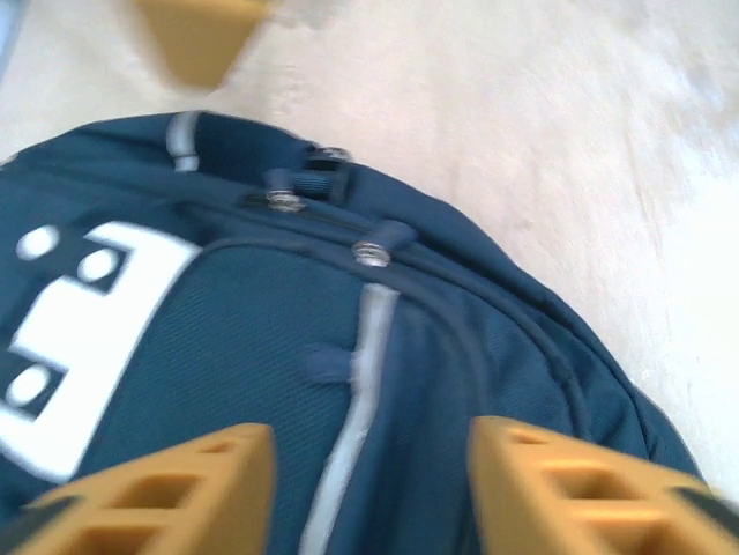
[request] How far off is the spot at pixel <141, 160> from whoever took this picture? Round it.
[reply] ~25 centimetres.
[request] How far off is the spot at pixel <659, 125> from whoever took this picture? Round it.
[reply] ~23 centimetres.
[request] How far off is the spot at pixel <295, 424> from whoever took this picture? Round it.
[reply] ~15 centimetres.
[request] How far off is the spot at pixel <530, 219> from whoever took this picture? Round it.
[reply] ~24 centimetres.
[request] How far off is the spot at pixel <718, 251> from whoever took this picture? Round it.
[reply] ~20 centimetres.
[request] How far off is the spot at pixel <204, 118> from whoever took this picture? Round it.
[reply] ~25 centimetres.
